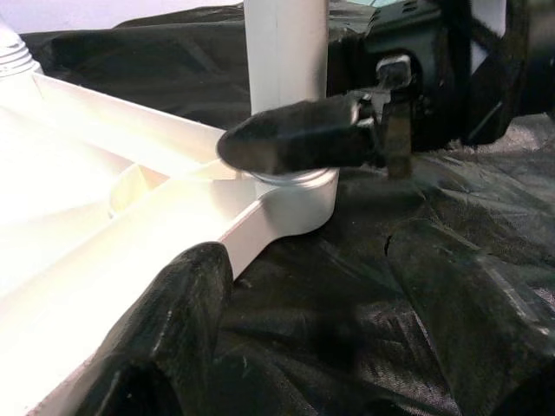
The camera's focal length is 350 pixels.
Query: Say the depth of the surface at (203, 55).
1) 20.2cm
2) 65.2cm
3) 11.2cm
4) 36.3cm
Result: 4)
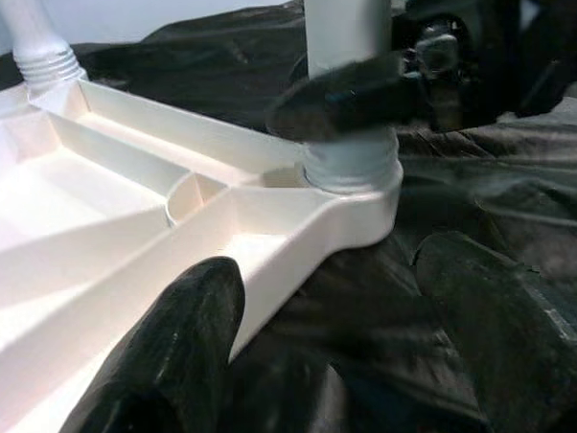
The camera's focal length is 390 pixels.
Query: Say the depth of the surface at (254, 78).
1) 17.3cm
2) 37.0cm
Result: 2)
